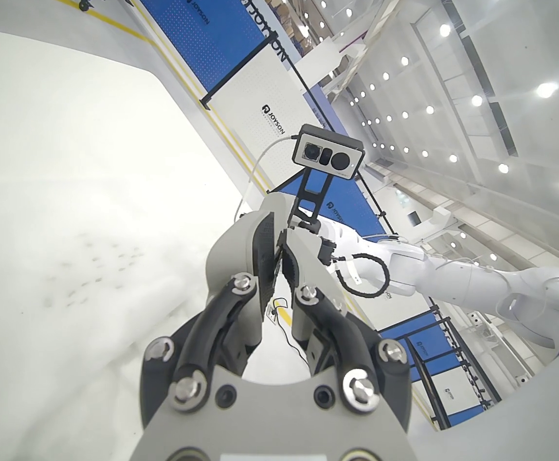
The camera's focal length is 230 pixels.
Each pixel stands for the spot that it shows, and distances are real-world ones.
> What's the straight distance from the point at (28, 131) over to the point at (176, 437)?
Between the point at (28, 131) and the point at (176, 437), the distance is 36.4 centimeters.
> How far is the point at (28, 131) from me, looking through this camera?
The point at (28, 131) sits 24.4 centimeters from the camera.
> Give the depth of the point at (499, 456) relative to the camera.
From the look of it, the point at (499, 456) is 24.5 centimeters from the camera.
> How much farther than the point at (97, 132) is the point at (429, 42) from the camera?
Compared with the point at (97, 132), the point at (429, 42) is farther from the lens by 574.4 centimeters.
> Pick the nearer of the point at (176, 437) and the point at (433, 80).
Of the point at (433, 80) and the point at (176, 437), the one nearer the lens is the point at (176, 437).
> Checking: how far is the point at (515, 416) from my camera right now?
The point at (515, 416) is at a depth of 27.7 centimeters.
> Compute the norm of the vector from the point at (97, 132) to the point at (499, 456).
The real-world distance between the point at (97, 132) and the point at (499, 456) is approximately 70.3 centimeters.
